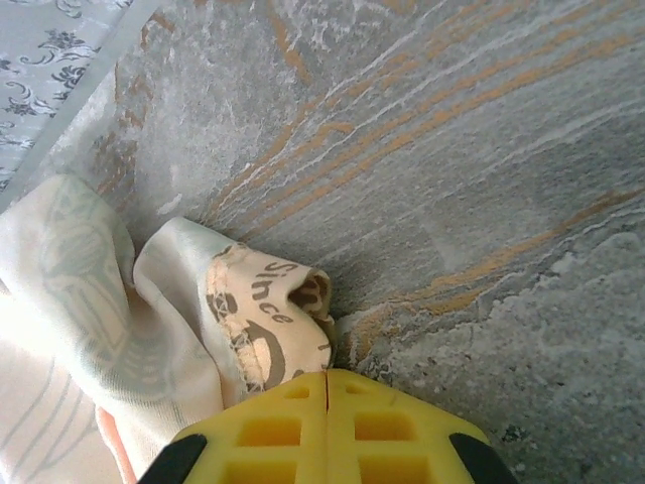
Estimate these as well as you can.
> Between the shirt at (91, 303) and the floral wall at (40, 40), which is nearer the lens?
The shirt.
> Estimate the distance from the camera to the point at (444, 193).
0.076 metres.
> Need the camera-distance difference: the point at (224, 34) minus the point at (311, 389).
0.024 metres.
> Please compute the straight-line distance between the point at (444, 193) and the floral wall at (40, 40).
0.170 metres.
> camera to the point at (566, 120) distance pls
0.063 metres.
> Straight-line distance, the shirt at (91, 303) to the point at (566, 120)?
0.117 metres.
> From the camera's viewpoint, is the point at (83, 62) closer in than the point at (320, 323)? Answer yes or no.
No.
